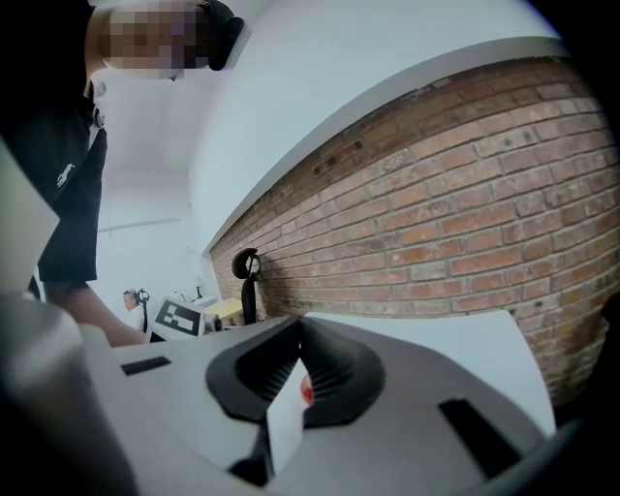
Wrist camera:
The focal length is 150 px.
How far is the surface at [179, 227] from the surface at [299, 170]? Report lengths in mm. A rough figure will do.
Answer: 2230 millimetres
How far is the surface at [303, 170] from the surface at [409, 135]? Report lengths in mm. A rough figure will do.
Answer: 425 millimetres
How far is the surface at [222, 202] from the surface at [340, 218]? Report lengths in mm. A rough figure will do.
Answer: 872 millimetres
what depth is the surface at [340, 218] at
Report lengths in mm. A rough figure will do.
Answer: 531 millimetres
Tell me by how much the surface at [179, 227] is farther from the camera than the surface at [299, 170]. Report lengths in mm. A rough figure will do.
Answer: 1155 millimetres
